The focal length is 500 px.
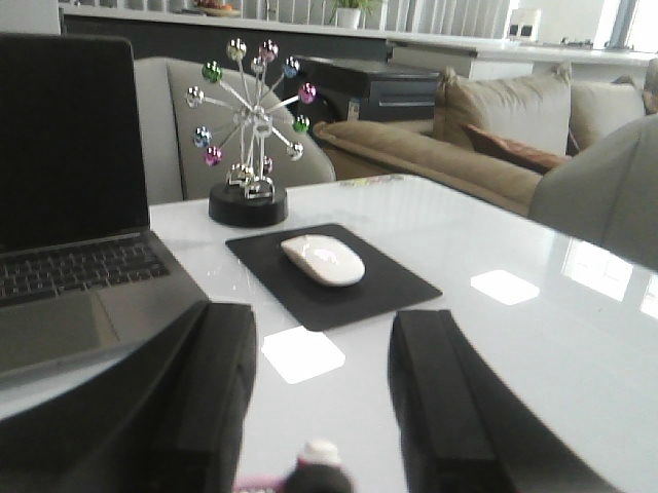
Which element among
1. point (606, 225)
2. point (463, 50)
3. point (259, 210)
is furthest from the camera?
point (463, 50)

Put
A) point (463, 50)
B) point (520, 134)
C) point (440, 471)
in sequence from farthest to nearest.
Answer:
point (463, 50), point (520, 134), point (440, 471)

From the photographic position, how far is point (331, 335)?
17.26 inches

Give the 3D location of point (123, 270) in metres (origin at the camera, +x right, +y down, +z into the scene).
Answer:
(-0.199, 0.046, 0.491)

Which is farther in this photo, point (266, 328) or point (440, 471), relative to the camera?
point (266, 328)

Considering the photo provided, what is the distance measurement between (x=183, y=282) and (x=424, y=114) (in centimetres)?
168.5

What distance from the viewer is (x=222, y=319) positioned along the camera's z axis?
0.108 meters

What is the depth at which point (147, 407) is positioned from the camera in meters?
0.075

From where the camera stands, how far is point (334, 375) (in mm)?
389

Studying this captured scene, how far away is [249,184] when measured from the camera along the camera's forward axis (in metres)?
0.652

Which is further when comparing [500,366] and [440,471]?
[500,366]

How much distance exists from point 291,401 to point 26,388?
0.181 meters

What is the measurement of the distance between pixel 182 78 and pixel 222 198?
0.346 metres

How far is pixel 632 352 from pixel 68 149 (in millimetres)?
578

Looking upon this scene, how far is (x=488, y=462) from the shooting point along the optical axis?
0.070 metres

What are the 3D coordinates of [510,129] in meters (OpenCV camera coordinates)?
(0.628, -0.326, 1.763)

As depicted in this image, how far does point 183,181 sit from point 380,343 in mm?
578

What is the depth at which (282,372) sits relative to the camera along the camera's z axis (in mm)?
386

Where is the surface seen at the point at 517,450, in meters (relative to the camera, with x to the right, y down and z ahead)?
(0.026, 0.031, 0.071)

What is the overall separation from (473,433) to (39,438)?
5.9 cm

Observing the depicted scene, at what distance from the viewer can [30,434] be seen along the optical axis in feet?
0.213

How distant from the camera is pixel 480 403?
8.2 centimetres

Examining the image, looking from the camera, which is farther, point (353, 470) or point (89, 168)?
point (89, 168)
